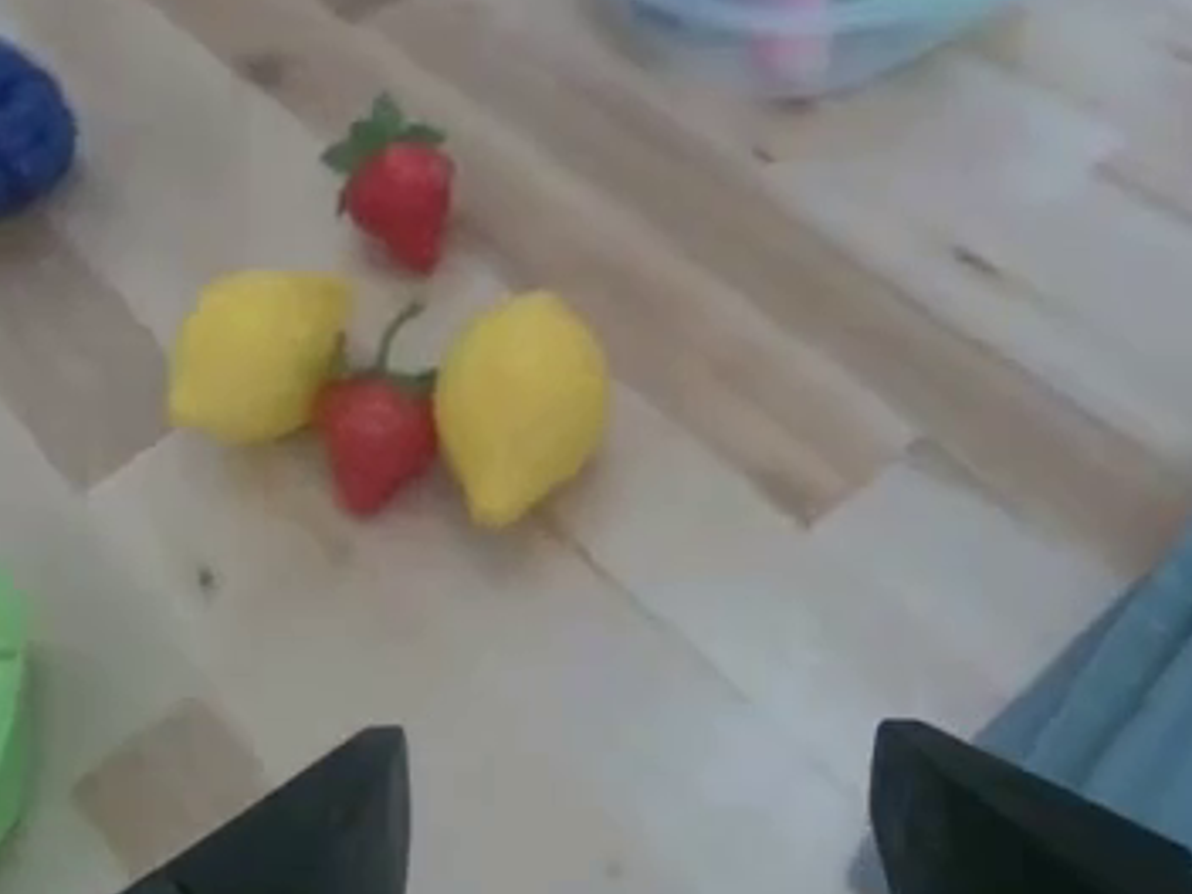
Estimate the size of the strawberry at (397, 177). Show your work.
Actual size ≈ 4.0 cm
Edges: (348, 128), (446, 226)
Size in pixels = √((446 − 348)² + (226 − 128)²) = 139 px
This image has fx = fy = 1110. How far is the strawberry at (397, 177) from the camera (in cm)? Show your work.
Distance from the camera = focal length × actual size ÷ size in pixels = 1110 × 4.0 ÷ 139 = 31.9 cm
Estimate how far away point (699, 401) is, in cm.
30.2
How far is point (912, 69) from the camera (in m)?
0.361
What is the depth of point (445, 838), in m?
0.247
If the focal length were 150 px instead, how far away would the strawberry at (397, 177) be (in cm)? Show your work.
Distance from the camera = focal length × actual size ÷ size in pixels = 150 × 4.0 ÷ 139 = 4.3 cm
